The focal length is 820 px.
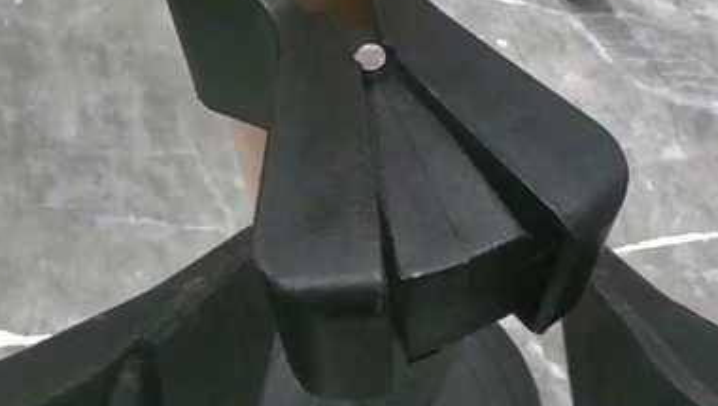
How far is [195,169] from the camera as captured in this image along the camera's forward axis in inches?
13.09

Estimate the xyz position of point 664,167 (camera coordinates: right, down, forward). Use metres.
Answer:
(0.127, -0.015, 0.329)

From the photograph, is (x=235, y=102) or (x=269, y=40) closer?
(x=269, y=40)

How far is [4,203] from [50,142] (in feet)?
0.09

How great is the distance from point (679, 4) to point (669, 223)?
11.0cm

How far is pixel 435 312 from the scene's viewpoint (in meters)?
0.09

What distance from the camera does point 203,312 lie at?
10.9 centimetres

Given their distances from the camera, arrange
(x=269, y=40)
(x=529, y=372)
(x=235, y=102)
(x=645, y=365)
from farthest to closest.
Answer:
(x=529, y=372), (x=235, y=102), (x=269, y=40), (x=645, y=365)

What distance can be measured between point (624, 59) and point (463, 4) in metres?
0.08

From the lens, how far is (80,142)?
1.107 ft

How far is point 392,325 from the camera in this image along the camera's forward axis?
0.275ft

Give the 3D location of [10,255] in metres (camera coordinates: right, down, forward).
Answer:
(-0.128, 0.019, 0.320)

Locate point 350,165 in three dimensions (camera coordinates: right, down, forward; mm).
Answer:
(-1, -4, 88)

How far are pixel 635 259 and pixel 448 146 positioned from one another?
24.4 centimetres

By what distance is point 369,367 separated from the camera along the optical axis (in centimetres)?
8.7

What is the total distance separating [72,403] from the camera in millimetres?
77

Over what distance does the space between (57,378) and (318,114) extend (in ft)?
0.12

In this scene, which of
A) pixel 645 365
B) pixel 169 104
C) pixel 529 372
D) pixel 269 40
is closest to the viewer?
pixel 645 365

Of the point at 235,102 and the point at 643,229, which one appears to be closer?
the point at 235,102

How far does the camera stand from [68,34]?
35.7 cm

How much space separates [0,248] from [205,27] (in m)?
0.23

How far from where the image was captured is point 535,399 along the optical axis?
0.29m
